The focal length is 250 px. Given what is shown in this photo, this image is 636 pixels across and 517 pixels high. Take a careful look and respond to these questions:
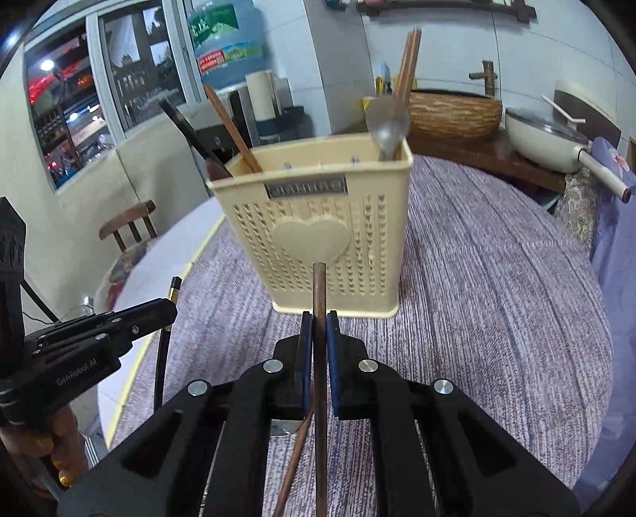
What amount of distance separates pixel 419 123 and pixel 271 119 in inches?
17.92

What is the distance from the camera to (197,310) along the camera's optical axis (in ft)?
0.910

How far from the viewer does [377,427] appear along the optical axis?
53 mm

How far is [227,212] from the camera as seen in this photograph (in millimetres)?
173

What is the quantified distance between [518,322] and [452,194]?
0.260 meters

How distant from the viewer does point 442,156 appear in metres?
0.563

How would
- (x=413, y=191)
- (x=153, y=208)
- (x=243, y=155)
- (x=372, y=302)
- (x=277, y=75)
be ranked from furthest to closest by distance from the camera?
(x=277, y=75)
(x=153, y=208)
(x=413, y=191)
(x=372, y=302)
(x=243, y=155)

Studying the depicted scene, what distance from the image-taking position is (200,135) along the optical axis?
0.820 m

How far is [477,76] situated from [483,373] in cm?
93.3

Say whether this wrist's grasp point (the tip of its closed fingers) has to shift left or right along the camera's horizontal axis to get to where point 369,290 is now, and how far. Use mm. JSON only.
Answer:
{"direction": "right", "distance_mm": 43}

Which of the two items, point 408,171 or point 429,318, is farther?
point 429,318

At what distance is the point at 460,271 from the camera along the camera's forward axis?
0.248 meters

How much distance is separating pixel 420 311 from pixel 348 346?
0.160 m

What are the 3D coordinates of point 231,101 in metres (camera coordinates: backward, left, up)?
(-0.629, 0.276, 0.492)

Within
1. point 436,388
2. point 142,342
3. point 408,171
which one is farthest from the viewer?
point 142,342

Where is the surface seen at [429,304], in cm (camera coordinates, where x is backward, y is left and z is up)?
(-22.7, -11.1, -4.8)

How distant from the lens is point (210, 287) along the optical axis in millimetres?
305

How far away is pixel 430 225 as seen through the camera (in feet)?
1.044

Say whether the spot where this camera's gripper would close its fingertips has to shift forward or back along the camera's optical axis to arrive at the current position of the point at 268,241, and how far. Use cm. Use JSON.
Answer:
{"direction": "forward", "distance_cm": 5.6}

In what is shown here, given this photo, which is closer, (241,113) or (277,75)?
(241,113)

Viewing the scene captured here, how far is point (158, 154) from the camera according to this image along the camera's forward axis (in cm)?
76.6

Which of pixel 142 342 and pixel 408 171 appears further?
pixel 142 342

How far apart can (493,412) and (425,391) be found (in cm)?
14.9

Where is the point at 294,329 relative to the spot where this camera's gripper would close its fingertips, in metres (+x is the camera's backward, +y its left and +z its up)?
(-0.108, 0.025, -0.036)

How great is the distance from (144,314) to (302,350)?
110 millimetres

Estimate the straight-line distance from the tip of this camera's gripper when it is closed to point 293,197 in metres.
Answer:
0.080

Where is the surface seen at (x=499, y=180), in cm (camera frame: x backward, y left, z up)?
(-38.4, -37.0, 15.7)
